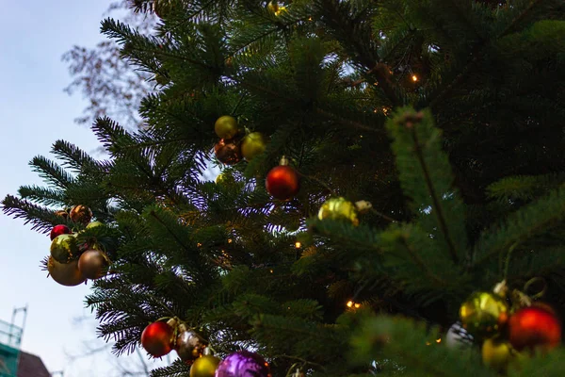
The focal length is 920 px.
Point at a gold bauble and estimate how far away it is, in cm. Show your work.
Location: (484, 314)
Edges: (461, 322), (507, 304)
Span in pixels = sqrt((507 - 461)^2 + (322 - 304)^2) = 49 px
Real span ≈ 6.5 cm
Distance from the camera = focal length * real span / span in pixels = 920 * 6.5 / 49 = 122.0 cm
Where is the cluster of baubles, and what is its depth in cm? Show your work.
Location: (508, 326)
Edges: (460, 316), (560, 337)
Span in pixels = sqrt((560 - 460)^2 + (337 - 316)^2) = 102 px
Real span ≈ 13.8 cm
Distance from the camera = focal length * real span / span in pixels = 920 * 13.8 / 102 = 124.5 cm
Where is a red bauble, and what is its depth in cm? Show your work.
Location: (534, 328)
Edges: (508, 328), (560, 329)
Span in pixels = sqrt((560 - 508)^2 + (329 - 328)^2) = 52 px
Real span ≈ 6.7 cm
Distance from the camera = focal length * real span / span in pixels = 920 * 6.7 / 52 = 118.5 cm
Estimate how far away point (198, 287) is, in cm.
180.4
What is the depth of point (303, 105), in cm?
167.1
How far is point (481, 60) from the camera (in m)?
1.621
